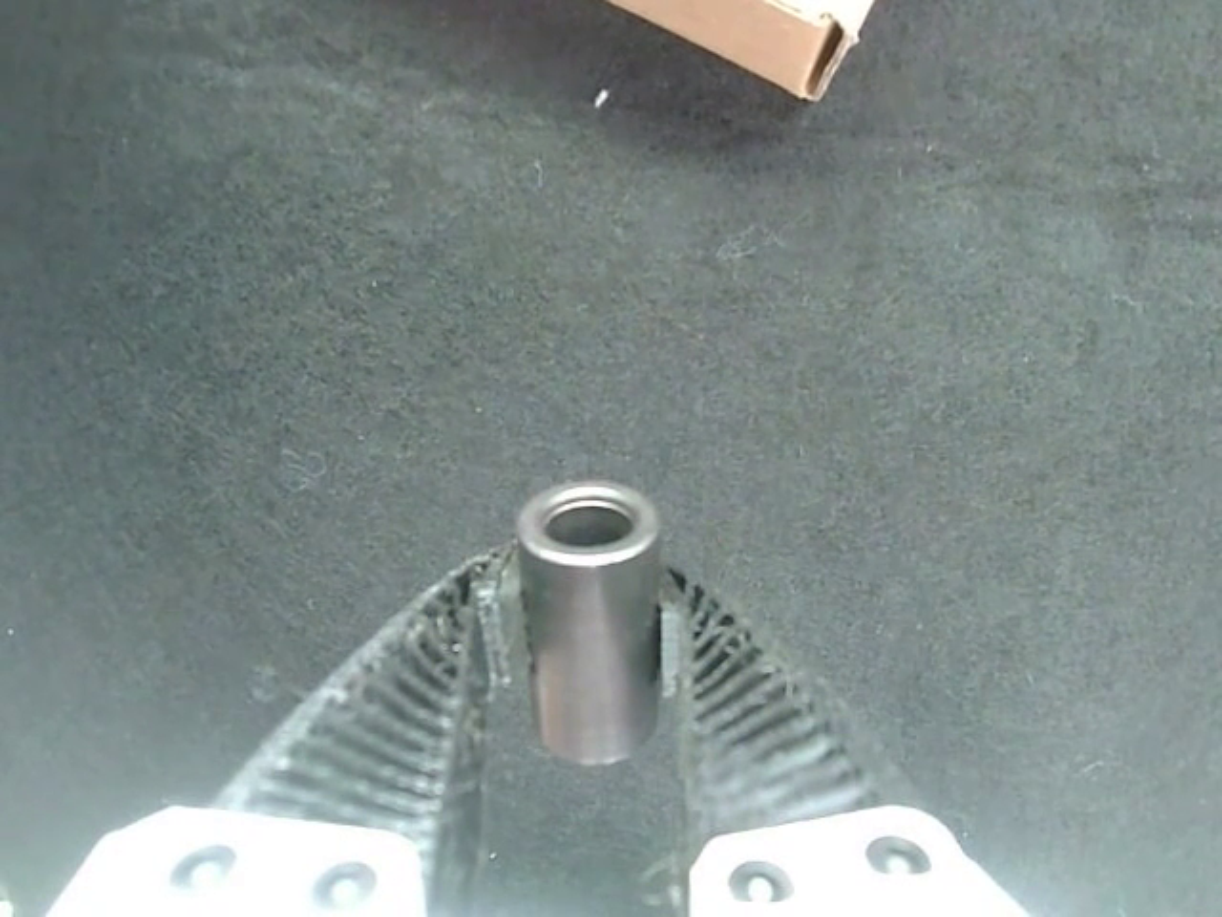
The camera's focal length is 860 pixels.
> Please tell me how long the dark steel sleeve is.
A. 19 mm B. 41 mm
B. 41 mm
> What's the grasp width for the dark steel sleeve?
19 mm.
